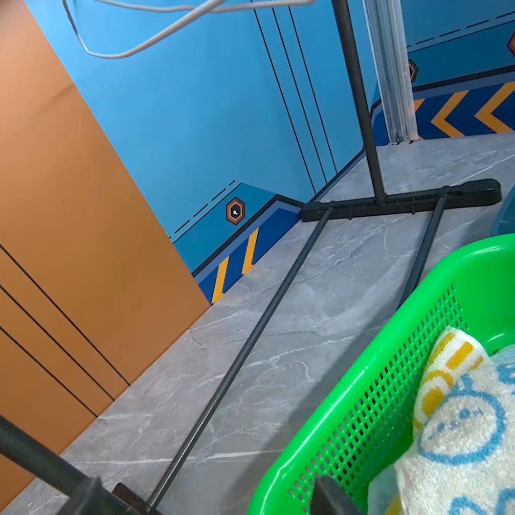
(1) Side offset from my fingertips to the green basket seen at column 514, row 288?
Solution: It comes to 29.4 cm right.
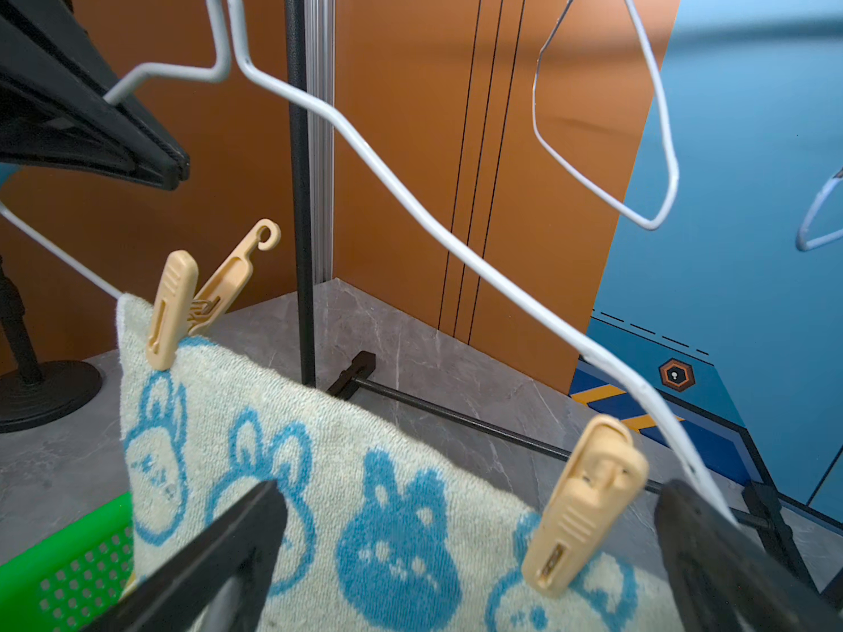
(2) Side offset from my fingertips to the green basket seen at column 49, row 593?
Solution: It comes to 28.1 cm left.
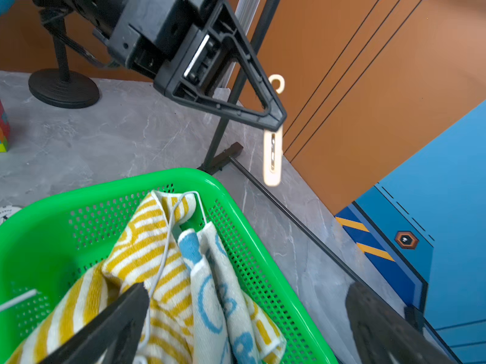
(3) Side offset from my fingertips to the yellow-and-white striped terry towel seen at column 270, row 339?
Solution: It comes to 2.8 cm right.
